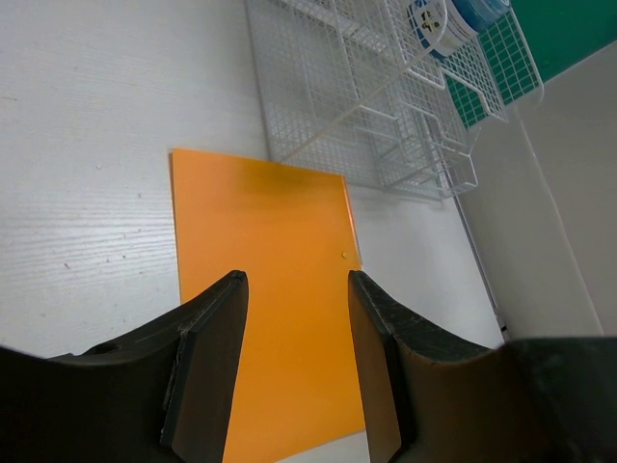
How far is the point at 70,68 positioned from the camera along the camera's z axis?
13.70 inches

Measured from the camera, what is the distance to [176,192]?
1.231 ft

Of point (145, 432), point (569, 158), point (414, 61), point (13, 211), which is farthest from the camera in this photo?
point (569, 158)

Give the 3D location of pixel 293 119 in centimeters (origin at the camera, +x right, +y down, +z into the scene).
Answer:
(-2.4, -16.4, 52.5)

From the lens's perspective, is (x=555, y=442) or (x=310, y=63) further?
(x=310, y=63)

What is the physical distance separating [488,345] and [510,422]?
0.72 metres

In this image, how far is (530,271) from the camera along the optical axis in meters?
0.74

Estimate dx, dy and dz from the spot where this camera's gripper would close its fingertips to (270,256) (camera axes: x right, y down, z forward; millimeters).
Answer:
(-39, 5, 271)

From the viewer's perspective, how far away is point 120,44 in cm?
39.0

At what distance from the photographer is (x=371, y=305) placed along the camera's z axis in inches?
4.04

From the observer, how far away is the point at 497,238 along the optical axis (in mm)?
778

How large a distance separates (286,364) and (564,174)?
62.2 centimetres

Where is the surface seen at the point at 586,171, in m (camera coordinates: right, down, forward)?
(0.487, -0.116, 0.659)

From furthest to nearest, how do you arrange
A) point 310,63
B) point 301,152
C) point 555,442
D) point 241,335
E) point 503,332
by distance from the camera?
point 503,332, point 310,63, point 301,152, point 241,335, point 555,442

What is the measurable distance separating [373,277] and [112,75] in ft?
1.28

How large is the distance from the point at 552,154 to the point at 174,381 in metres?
0.81

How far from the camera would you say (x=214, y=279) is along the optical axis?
370 mm

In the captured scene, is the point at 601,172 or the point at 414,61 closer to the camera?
the point at 414,61

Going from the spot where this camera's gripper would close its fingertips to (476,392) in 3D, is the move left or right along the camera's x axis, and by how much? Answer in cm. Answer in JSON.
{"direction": "right", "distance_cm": 2.5}

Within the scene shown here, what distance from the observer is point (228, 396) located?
117 millimetres

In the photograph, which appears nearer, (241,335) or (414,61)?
(241,335)

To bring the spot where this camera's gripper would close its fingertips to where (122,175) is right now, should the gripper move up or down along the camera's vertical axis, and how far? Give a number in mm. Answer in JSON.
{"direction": "up", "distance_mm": 74}

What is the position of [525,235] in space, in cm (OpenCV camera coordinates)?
(42.5, -0.2, 74.0)

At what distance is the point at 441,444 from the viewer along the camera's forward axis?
2.16 inches

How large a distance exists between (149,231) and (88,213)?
5.2 centimetres

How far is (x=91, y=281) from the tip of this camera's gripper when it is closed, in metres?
0.23

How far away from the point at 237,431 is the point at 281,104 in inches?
15.84
